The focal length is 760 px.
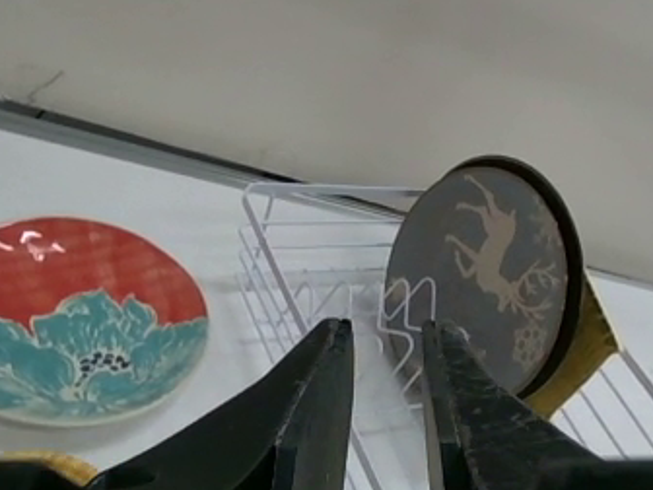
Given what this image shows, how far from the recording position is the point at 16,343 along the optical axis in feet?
1.94

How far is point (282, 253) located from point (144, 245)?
149 millimetres

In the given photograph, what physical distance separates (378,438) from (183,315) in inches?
7.62

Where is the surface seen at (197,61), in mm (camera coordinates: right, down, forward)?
(-129, -187, 792)

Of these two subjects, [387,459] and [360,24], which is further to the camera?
[360,24]

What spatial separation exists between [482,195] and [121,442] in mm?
350

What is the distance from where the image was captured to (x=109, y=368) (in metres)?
0.60

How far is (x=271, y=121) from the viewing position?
2.761 ft

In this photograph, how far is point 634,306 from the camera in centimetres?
93.3

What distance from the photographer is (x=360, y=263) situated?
32.07 inches

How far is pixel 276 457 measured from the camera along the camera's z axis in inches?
3.22

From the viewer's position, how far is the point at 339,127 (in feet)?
2.79

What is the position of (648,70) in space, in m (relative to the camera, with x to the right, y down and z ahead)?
(0.363, -0.197, 0.823)

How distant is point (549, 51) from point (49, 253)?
0.54 m

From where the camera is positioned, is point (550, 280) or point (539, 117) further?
point (539, 117)

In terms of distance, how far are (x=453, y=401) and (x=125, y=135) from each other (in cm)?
79.1

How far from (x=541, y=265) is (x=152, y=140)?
1.505 feet

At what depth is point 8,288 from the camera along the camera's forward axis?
622 millimetres

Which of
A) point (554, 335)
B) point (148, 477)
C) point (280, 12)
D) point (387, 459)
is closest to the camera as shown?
point (148, 477)

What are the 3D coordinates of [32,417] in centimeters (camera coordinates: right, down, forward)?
(-19.7, 11.6, 53.6)

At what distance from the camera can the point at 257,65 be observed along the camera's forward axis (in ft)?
2.62

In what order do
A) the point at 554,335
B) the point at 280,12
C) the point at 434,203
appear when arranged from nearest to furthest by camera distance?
the point at 554,335, the point at 434,203, the point at 280,12

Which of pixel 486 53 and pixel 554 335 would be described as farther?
pixel 486 53
